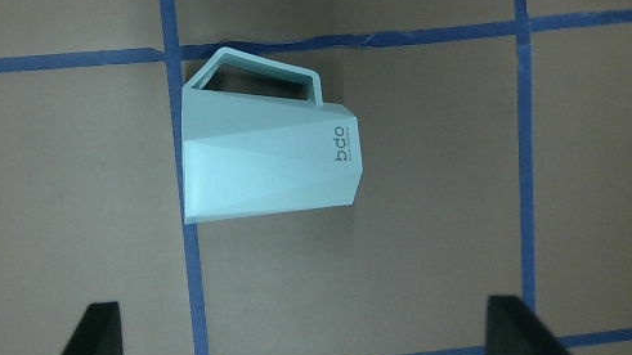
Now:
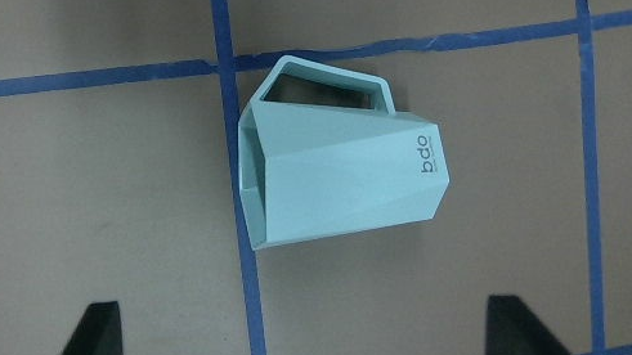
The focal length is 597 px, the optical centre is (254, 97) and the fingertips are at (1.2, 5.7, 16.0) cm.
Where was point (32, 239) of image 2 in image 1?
out of view
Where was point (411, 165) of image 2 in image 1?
[327, 153]
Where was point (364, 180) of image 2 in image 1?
[281, 165]
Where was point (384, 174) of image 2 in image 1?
[297, 160]
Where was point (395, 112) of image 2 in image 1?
[322, 103]
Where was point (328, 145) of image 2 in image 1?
[248, 132]
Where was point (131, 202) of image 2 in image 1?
[85, 175]
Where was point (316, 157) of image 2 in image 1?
[234, 142]
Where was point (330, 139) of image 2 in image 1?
[250, 126]
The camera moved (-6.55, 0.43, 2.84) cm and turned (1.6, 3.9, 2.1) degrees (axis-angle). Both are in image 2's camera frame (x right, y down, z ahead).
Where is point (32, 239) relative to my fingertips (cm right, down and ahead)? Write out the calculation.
Match in image 1: out of view, so can't triangulate
Estimated depth ≈ 36.2 cm
Right of the camera = (x − centre x) × depth / focal length = (32 − 254) × 36.2 / 597 = -13.5 cm
Down from the camera = (y − centre y) × depth / focal length = (239 − 97) × 36.2 / 597 = 8.6 cm
Offset = (right, down, depth) − fingertips = (-13.5, 8.6, 36.2) − (1.2, 5.7, 16.0) = (-14.7, 2.9, 20.2) cm
Would the fingertips close on that exact spot? no
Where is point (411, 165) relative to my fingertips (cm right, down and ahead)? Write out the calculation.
Match in image 1: (327, 153)
Lens distortion: small
With the camera's turn undone = (327, 153) rotated by (-1.6, -3.9, -2.1) degrees = (288, 168)
Disparity in x = 288 − 411 = -123 px
Pixels from centre = 288 − 254 = 34 px
Depth = (focal length × move right − pixels from centre × move ahead) / disparity = (597 × (-6.55) − 34 × 2.84) / (-123) = (-3910.35 − 96.56) / (-123) = -4006.91 / (-123) = 32.6 cm
Right of the camera = (x − centre x) × depth / focal length = (411 − 254) × 32.6 / 597 = 8.6 cm
Down from the camera = (y − centre y) × depth / focal length = (165 − 97) × 32.6 / 597 = 3.7 cm
Offset = (right, down, depth) − fingertips = (8.6, 3.7, 32.6) − (1.2, 5.7, 16.0) = (7.4, -2.0, 16.6) cm
Would the fingertips close on that exact spot? no
